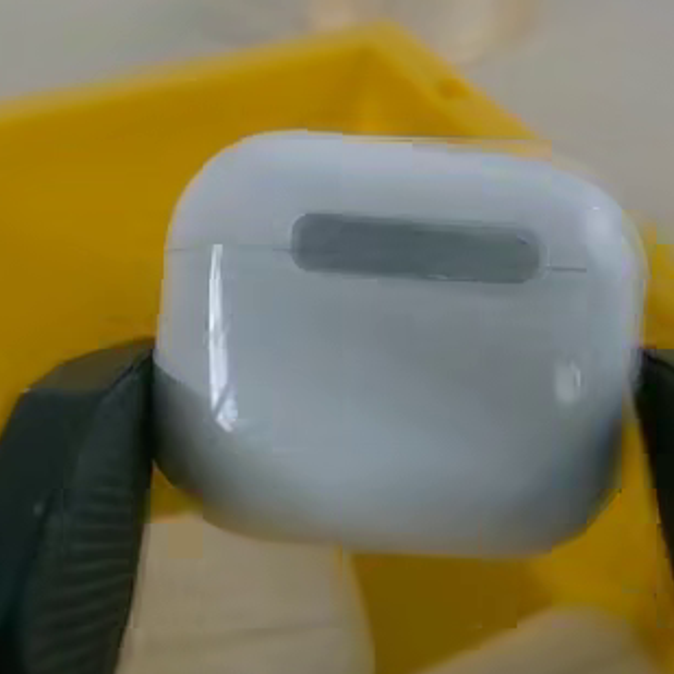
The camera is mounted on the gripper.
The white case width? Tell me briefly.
Close to 52 millimetres.
